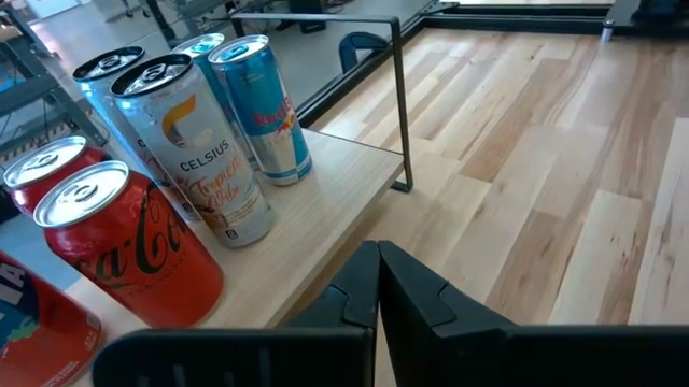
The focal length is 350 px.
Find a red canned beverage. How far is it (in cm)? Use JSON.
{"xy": [118, 232], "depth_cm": 19.4}
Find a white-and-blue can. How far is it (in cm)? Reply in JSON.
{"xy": [242, 58], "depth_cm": 27.2}
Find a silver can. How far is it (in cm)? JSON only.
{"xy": [168, 105], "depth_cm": 21.2}
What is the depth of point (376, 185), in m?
0.33
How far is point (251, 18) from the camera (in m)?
0.36
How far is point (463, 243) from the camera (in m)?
0.32
